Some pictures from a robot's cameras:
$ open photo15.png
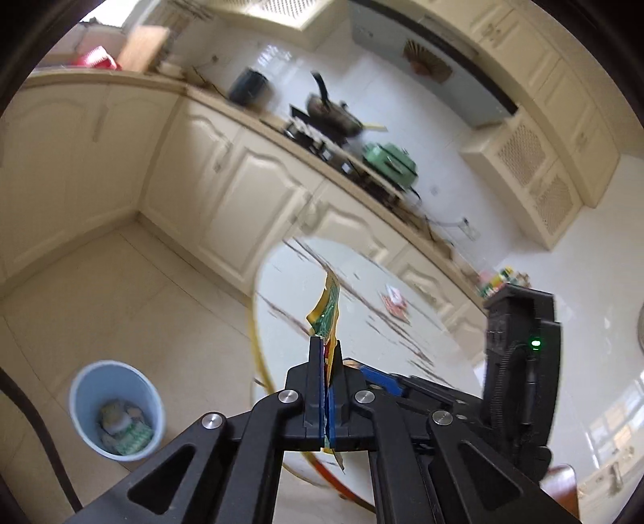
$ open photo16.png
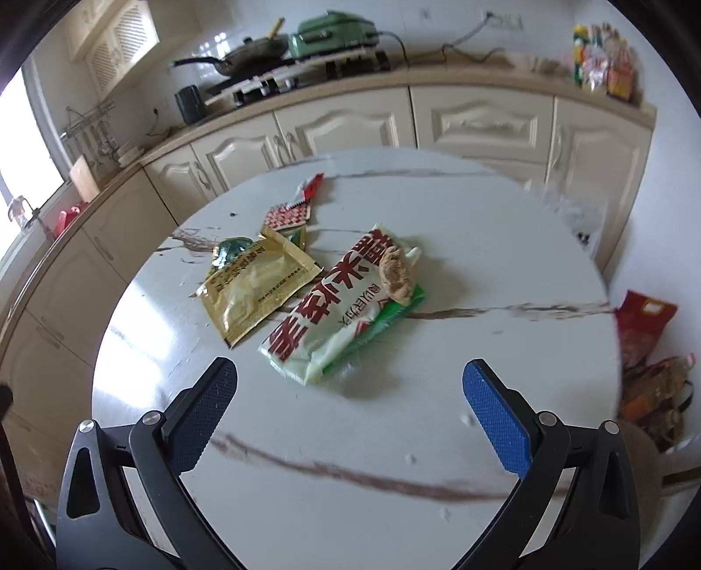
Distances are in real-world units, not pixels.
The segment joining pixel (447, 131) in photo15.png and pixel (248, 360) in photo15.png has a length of 166 centimetres.
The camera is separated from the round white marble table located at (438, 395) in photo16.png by 14 centimetres.
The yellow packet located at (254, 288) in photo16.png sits 22 centimetres from the camera.
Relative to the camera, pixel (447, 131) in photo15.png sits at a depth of 120 centimetres.
